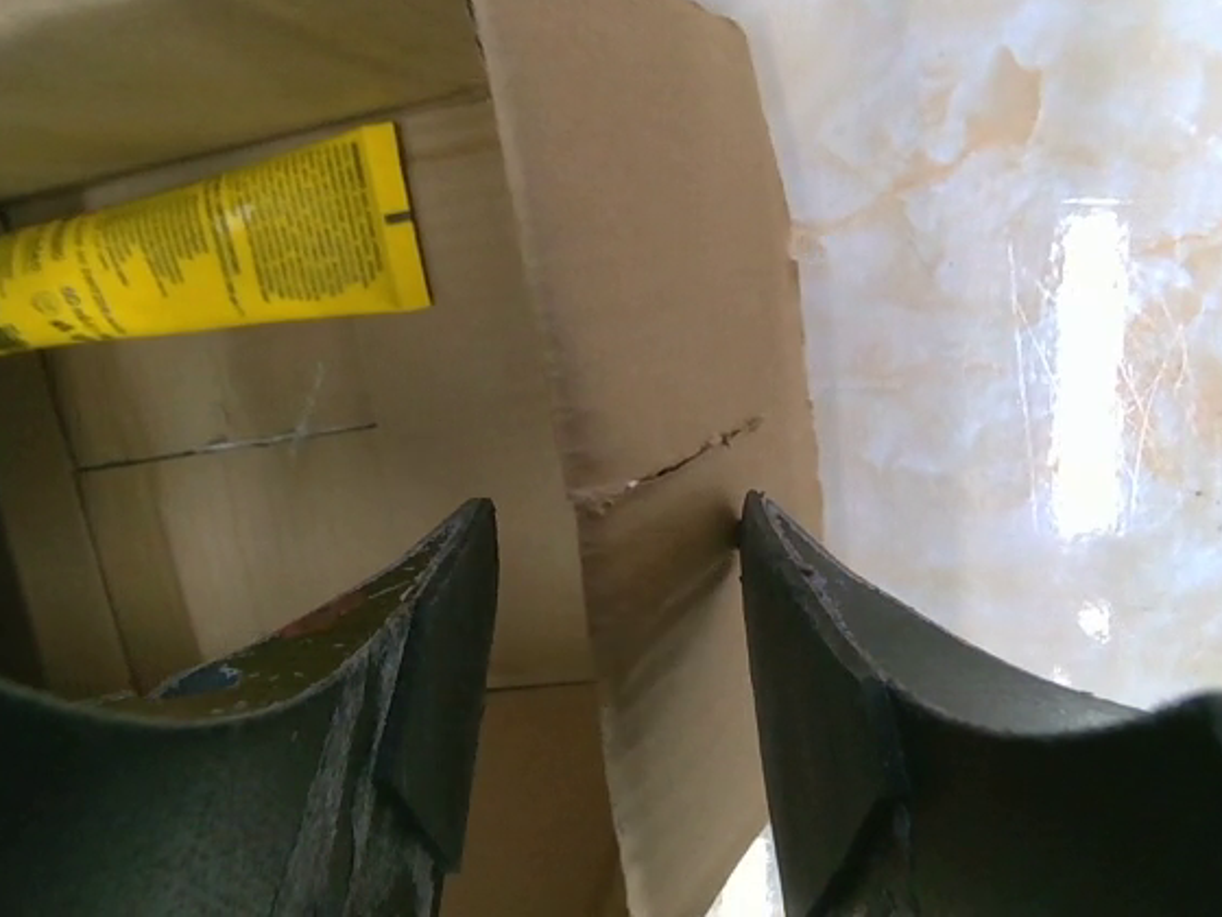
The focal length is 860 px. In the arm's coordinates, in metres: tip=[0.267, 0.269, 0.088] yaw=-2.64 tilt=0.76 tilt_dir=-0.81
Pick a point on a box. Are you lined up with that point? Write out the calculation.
Box: at (166, 496)
Going straight down, the gripper lands at: (622, 516)
Error right in the picture ≈ -0.155 m
Error up in the picture ≈ -0.025 m (measured parallel to the ground, though from here the point appears above the landing spot)
Picture right, in the arm's axes = (cos(yaw), sin(yaw)) = (cos(-2.64), sin(-2.64)) = (-0.877, -0.481)
Picture up, in the arm's axes = (-sin(yaw), cos(yaw)) = (0.481, -0.877)
Move = error right × picture right + error up × picture up = -0.155 × (-0.877, -0.481) + (-0.025) × (0.481, -0.877) = (0.124, 0.096) m
New position = tip + move = (0.267, 0.269) + (0.124, 0.096) = (0.391, 0.365) m
Length of the move = √(0.124² + 0.096²) = 0.157 m
Lined up (within 0.02 m)? 0.157 ≥ 0.02, so no
